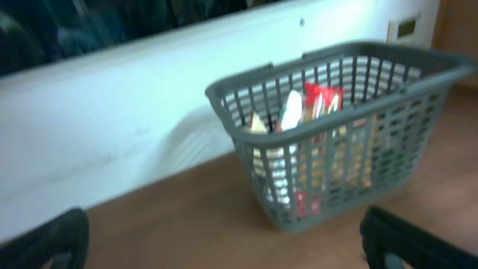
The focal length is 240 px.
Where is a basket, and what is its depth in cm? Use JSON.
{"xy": [388, 149], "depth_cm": 42.8}
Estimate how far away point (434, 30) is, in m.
0.89
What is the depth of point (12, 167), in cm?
58.8
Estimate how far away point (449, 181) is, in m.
0.53
